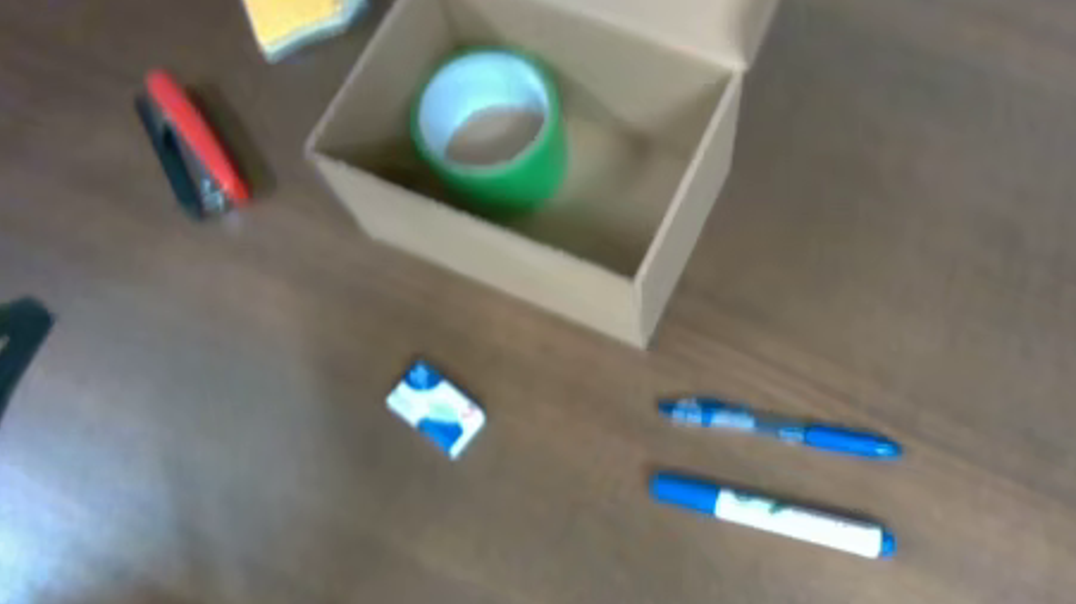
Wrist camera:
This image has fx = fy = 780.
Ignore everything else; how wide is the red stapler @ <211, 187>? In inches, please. roughly 1.5 inches
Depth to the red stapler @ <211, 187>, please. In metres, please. roughly 0.493 metres
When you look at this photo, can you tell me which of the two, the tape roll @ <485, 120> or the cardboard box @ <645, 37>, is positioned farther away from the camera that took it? the tape roll
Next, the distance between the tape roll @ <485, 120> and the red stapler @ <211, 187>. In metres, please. roughly 0.180 metres
